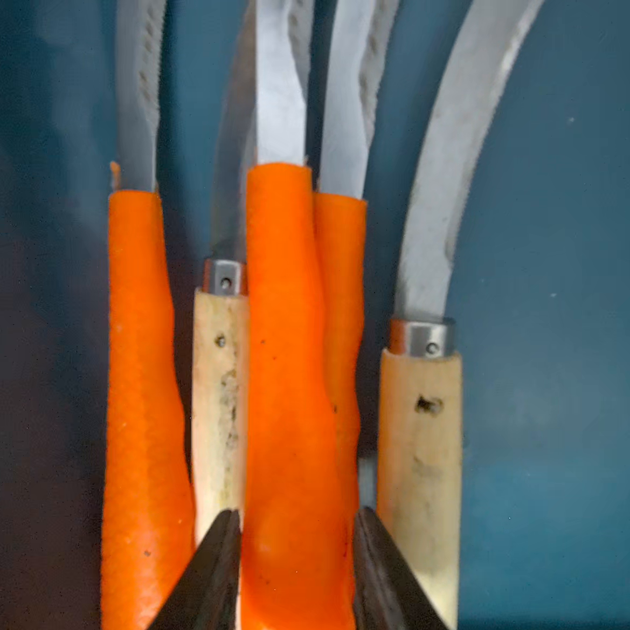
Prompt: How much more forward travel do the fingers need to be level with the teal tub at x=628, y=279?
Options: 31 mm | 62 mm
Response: 31 mm

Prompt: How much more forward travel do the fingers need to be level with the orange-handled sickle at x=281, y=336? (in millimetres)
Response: 11 mm

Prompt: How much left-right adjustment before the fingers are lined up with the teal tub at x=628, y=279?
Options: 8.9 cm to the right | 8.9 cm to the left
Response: 8.9 cm to the right

